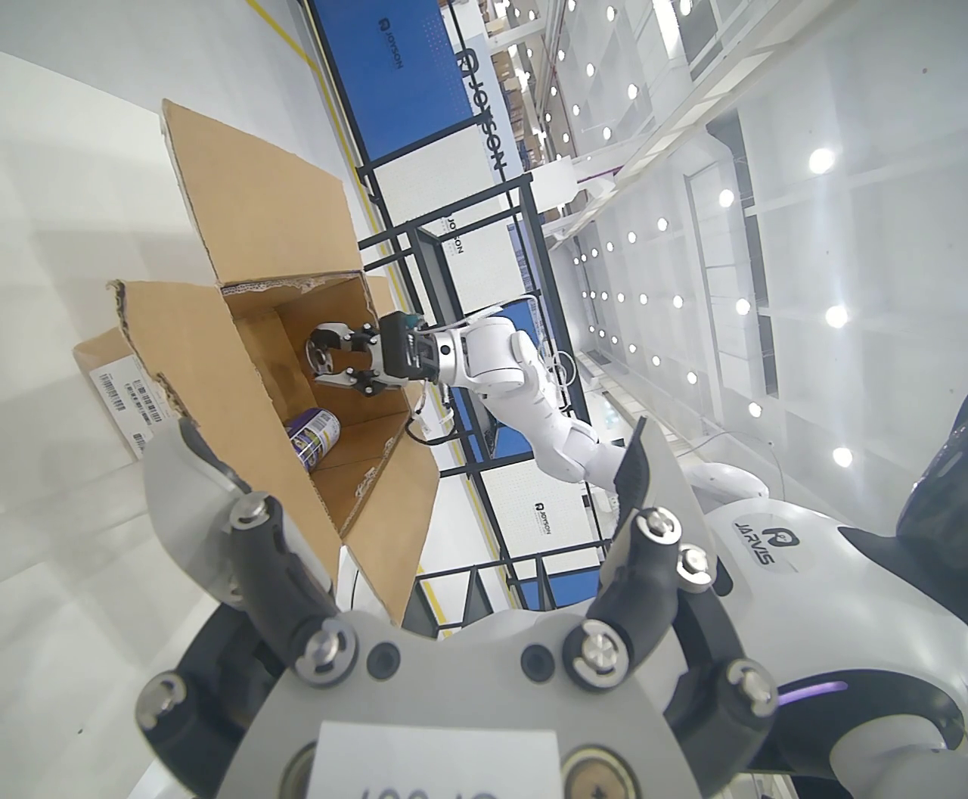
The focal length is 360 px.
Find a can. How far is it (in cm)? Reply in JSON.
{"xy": [314, 431], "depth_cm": 47.8}
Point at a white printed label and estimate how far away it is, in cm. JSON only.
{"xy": [136, 403], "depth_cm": 29.2}
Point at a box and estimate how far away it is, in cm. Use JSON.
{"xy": [223, 350], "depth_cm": 22.3}
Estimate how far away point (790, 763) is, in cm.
30.0
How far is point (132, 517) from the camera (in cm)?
29.7
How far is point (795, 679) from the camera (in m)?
0.293
